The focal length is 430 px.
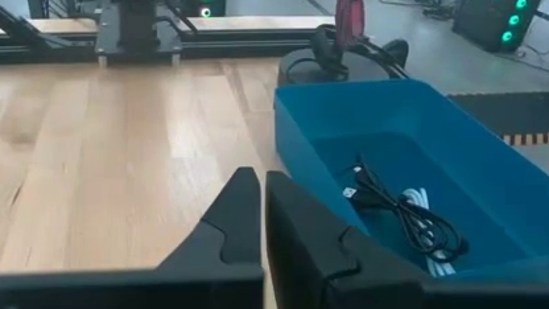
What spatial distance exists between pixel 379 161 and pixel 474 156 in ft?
0.302

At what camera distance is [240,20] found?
813 millimetres

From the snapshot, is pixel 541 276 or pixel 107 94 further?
pixel 107 94

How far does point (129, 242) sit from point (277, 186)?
0.291m

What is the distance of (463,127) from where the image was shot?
1.499 feet

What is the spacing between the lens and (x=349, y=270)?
0.063m

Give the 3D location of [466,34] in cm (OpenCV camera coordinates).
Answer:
(154.3, -97.1, 355.9)

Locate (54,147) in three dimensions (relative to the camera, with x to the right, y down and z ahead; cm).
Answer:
(-23.6, -0.7, 43.8)

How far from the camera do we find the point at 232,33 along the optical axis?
27.84 inches

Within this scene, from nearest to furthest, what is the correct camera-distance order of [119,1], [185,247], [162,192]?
[185,247], [162,192], [119,1]

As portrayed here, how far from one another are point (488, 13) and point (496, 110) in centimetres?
114.7

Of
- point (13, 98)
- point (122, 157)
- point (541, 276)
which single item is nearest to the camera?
point (541, 276)

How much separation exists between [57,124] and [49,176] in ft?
0.311

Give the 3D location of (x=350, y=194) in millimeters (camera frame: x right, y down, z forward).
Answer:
(70, 37, 420)

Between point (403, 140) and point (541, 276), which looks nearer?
point (541, 276)

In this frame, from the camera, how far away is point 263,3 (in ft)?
10.320

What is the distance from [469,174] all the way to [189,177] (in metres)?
0.282

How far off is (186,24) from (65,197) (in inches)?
16.51

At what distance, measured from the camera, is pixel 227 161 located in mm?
453

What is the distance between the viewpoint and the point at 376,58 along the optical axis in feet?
2.179

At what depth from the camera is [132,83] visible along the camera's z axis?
1.852 feet

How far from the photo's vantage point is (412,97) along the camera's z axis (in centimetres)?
51.4

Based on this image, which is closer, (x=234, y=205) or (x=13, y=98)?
(x=234, y=205)
